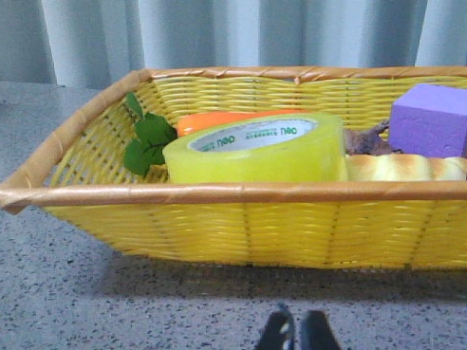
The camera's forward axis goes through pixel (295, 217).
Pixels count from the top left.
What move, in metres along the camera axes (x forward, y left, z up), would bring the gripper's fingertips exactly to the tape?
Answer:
[0.133, 0.006, 0.070]
